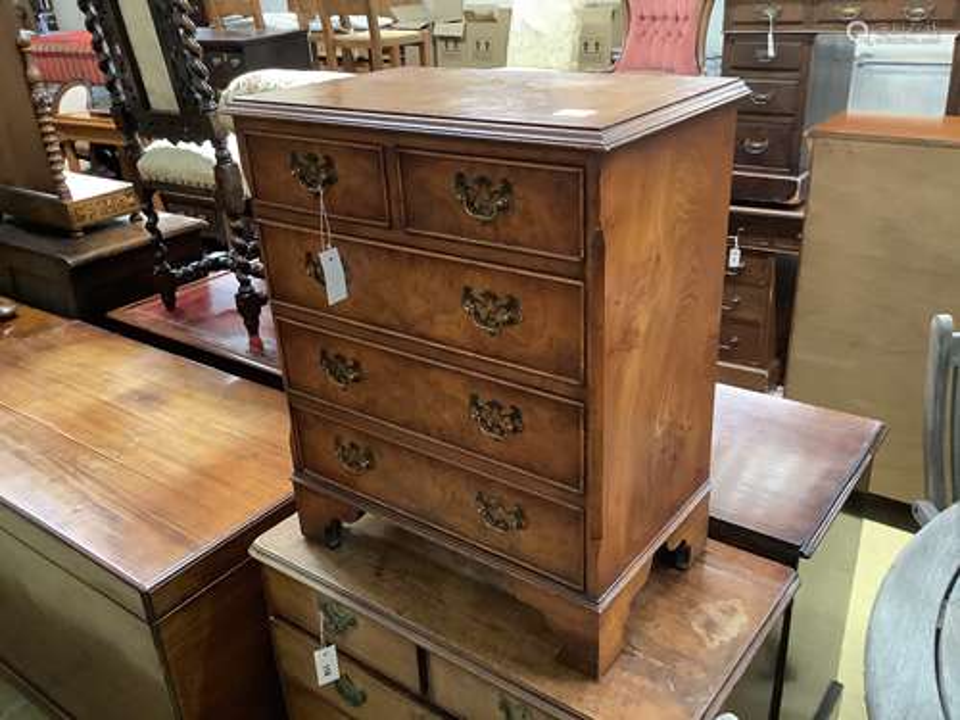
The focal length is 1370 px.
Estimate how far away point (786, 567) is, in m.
1.937
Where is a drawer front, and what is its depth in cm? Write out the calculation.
Pixel: (438, 302)
Edges: (265, 256), (580, 336)
Apparent size = sqrt((580 - 265)^2 + (336 - 256)^2) = 325 px
Actual size: about 39.9 cm
Depth = focal length * actual size / apparent size = 1370 * 39.9 / 325 = 168.2 cm
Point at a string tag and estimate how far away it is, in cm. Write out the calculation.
Pixel: (331, 260)
Edges: (321, 187), (338, 302)
Apparent size = sqrt((338 - 321)^2 + (302 - 187)^2) = 116 px
Actual size: about 15.1 cm
Depth = focal length * actual size / apparent size = 1370 * 15.1 / 116 = 178.3 cm
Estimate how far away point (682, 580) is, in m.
1.915
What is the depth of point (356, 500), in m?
1.939
